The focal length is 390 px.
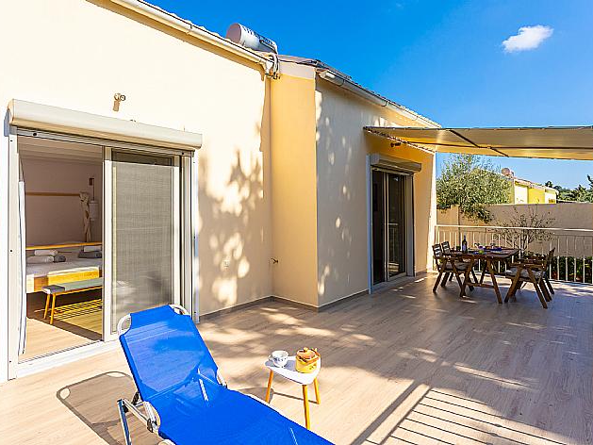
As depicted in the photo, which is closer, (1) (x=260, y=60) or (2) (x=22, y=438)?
(2) (x=22, y=438)

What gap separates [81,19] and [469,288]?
26.6 feet

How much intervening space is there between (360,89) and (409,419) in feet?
19.6

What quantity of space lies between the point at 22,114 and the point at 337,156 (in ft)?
15.8

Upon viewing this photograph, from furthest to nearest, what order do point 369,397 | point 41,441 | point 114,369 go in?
point 114,369, point 369,397, point 41,441

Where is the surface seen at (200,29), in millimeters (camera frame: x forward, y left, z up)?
(5806, 1434, 2876)

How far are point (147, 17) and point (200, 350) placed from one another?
4530 mm

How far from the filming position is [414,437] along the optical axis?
2.98 m

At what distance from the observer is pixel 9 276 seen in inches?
161

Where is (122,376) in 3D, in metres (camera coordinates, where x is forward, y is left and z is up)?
(4.16, 1.86, -1.65)

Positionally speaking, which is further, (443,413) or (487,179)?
(487,179)

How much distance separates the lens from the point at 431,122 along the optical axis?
1066 centimetres

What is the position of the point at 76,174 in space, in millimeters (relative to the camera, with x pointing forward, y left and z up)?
(10121, 5700, 1236)

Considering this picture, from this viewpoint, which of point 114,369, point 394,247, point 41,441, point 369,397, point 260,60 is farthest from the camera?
point 394,247

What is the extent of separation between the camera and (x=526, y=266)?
269 inches

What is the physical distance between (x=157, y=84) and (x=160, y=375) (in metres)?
4.02

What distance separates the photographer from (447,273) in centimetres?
831

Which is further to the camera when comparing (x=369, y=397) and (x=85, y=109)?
(x=85, y=109)

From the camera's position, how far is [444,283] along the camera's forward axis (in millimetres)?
8512

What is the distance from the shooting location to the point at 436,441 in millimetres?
2933

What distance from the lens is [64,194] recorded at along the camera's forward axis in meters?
9.90

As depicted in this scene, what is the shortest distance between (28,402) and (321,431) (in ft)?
8.91

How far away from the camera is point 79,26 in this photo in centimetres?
466
